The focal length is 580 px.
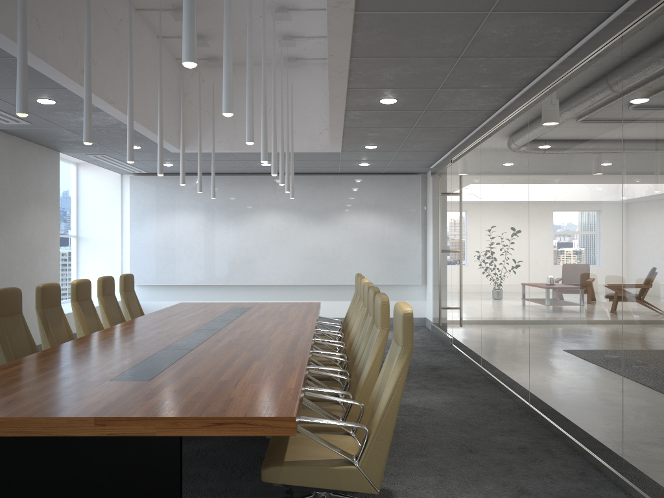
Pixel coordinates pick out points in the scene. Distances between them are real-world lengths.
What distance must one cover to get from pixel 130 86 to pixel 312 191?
7.49 meters

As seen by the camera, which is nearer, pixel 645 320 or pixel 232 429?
pixel 232 429

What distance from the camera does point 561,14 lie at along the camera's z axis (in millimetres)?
4271

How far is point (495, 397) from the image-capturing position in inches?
268

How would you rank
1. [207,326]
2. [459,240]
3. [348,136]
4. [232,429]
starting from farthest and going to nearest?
[459,240] → [348,136] → [207,326] → [232,429]

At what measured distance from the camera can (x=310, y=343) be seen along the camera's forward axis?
5.30 meters

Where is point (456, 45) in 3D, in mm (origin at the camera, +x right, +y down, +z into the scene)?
(1059, -1739, 4903)

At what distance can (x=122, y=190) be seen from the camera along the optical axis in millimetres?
13224

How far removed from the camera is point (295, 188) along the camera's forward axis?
513 inches

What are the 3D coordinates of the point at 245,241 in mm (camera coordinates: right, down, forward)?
(-1959, -169, 13016)

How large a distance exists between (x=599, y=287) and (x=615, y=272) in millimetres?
286

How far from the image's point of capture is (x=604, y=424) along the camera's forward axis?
450cm

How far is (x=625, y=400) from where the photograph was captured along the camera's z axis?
13.7ft

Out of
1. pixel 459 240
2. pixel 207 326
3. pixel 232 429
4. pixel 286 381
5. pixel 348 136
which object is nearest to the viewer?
pixel 232 429

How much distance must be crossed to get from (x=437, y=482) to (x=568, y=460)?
1267 millimetres

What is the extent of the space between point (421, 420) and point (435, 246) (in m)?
6.32

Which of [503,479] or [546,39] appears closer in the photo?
[503,479]

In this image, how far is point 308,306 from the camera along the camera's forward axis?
28.8 feet

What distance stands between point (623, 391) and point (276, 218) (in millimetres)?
9595

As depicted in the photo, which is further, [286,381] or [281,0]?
[281,0]

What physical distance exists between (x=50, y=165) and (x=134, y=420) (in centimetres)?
823

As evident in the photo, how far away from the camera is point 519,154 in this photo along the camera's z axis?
21.5ft

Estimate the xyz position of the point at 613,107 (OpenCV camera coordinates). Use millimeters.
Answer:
(2130, -1071, 4346)
